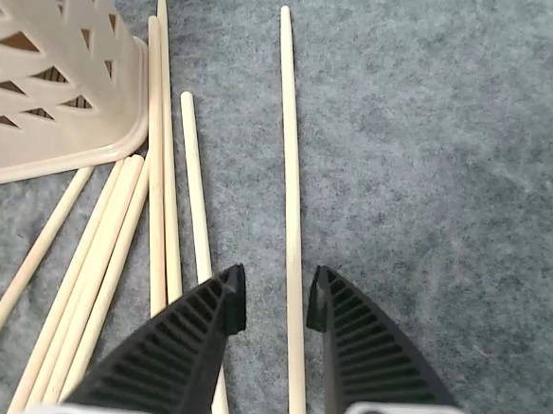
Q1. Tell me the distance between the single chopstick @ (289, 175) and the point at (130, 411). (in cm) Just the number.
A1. 12.1

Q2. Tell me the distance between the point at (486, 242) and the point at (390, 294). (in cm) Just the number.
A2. 4.0

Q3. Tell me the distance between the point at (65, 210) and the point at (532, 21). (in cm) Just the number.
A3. 22.3

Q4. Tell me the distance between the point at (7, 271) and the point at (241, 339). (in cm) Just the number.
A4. 11.1

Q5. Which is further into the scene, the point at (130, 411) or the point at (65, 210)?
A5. point at (65, 210)

